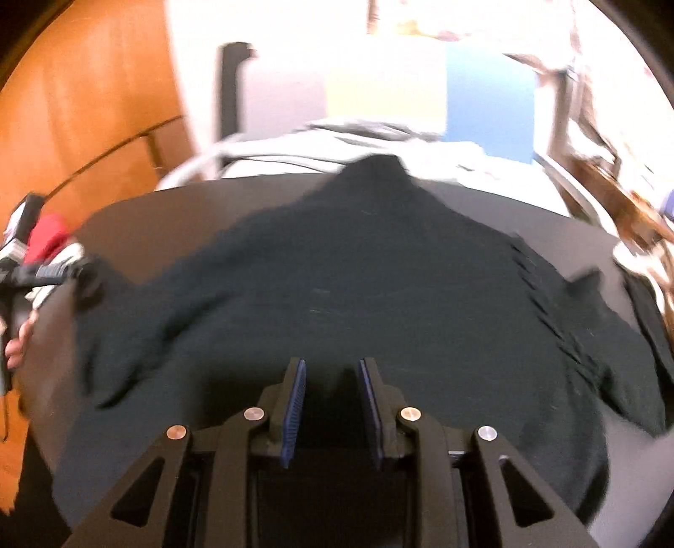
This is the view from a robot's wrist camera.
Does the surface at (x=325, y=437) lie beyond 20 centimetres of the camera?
No
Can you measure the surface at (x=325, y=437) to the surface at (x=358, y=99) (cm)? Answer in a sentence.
The distance from the surface at (x=325, y=437) to the surface at (x=358, y=99) is 91.2 centimetres.
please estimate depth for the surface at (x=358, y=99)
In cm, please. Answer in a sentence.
From the viewpoint of this photo, the surface at (x=358, y=99) is 67.5 centimetres away.
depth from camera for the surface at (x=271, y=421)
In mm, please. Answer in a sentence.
The distance from the camera to the surface at (x=271, y=421) is 70 millimetres.
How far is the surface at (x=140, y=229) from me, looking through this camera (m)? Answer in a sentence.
The range from the camera to the surface at (x=140, y=229) is 0.368 metres.
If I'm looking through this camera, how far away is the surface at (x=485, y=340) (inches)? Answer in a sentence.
The surface at (x=485, y=340) appears at a camera distance of 5.6 inches.
